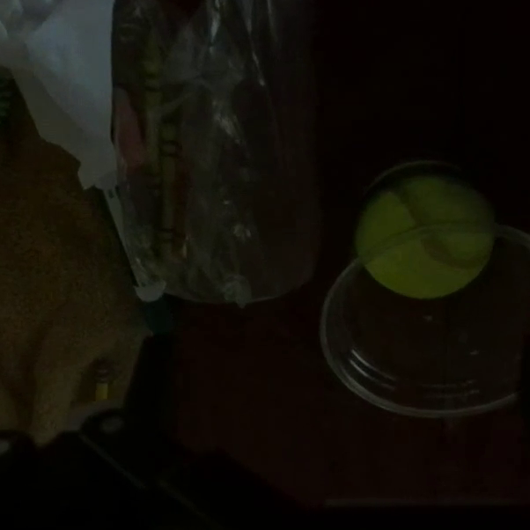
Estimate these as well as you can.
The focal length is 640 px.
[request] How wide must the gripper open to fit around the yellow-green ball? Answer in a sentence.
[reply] A grasp on the yellow-green ball requires a jaw opening of about 58 mm.
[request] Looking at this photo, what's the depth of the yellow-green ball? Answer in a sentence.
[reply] Measured from the camera, the yellow-green ball is 284 mm away.
